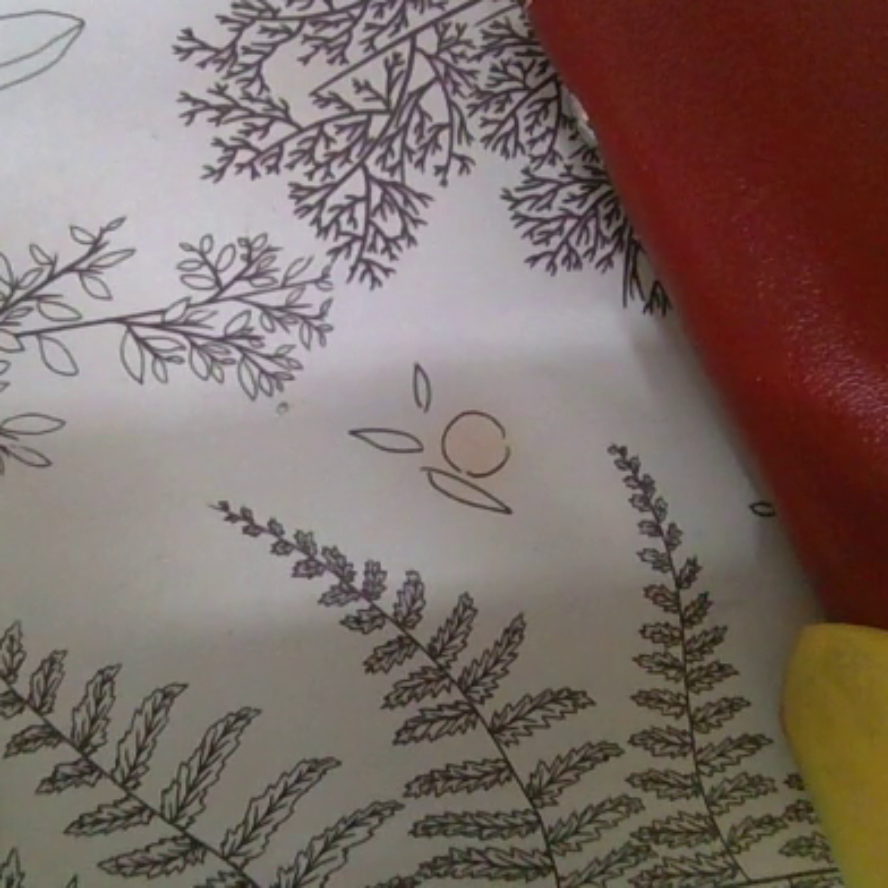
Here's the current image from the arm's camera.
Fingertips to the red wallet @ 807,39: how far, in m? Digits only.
0.079
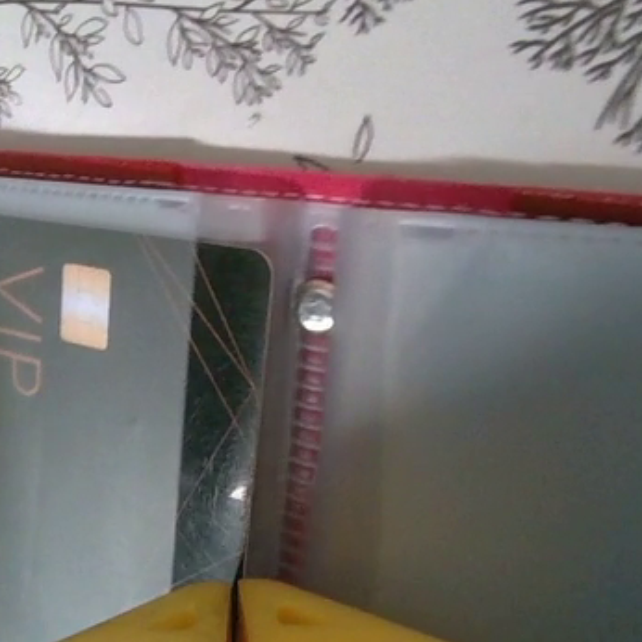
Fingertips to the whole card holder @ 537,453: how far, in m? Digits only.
0.043
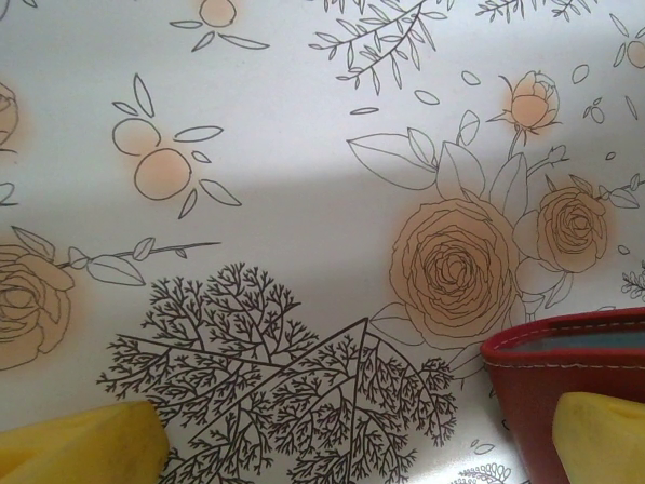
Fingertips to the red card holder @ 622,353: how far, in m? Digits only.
0.055
